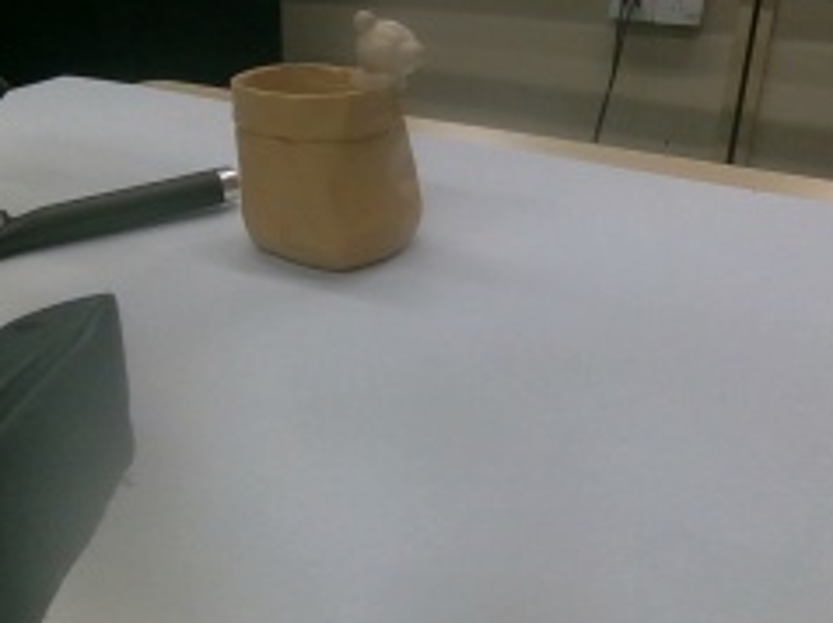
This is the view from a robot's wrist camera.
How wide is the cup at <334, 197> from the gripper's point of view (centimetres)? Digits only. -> 7.7
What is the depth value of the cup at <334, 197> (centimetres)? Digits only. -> 32.3
